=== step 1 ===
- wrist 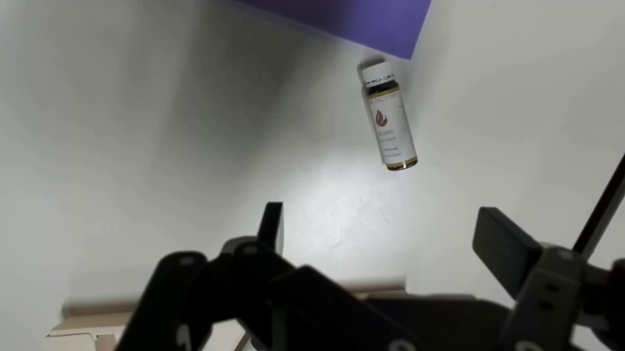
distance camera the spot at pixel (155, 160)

27.5 cm

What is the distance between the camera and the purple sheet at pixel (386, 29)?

26.6 cm

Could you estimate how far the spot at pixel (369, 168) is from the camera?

28.8 cm

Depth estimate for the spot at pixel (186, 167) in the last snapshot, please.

27.8 cm

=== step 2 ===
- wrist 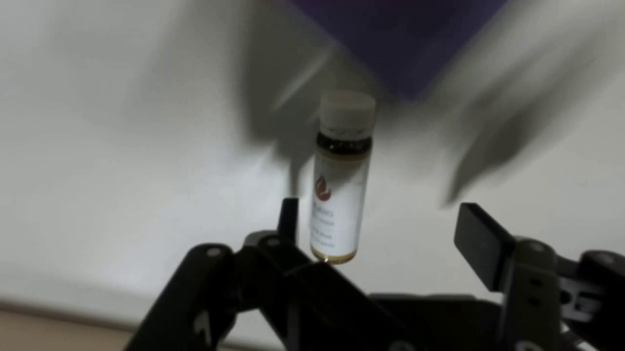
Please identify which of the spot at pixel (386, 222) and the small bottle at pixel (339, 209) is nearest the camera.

the small bottle at pixel (339, 209)

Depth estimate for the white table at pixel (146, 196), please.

17.9 cm

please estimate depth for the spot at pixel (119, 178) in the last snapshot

17.3 cm

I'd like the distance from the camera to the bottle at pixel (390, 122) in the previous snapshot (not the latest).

25.8 cm

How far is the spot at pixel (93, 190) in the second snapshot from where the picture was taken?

17.6 cm

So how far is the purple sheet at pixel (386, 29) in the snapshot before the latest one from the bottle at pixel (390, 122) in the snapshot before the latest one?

7.1 cm

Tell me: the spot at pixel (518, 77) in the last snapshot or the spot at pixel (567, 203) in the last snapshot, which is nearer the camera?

the spot at pixel (518, 77) in the last snapshot

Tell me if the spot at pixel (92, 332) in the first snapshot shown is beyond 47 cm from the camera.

no

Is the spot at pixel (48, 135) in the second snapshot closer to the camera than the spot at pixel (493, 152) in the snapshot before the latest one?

yes

